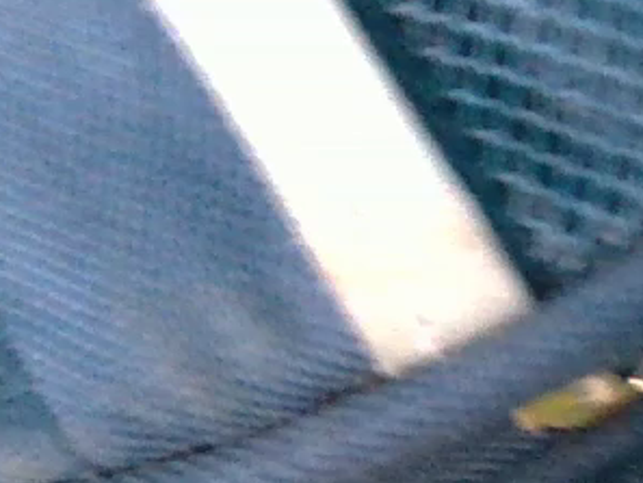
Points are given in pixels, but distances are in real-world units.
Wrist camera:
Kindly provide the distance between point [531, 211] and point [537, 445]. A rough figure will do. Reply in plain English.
Approximately 2 centimetres.
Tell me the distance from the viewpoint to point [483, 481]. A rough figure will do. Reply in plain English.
I'd say 7 centimetres.
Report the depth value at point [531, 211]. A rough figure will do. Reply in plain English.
Roughly 6 centimetres.
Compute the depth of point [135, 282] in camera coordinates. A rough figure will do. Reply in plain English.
Somewhere near 7 centimetres.
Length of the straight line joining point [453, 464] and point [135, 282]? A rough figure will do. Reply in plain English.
Best guess: 3 centimetres.
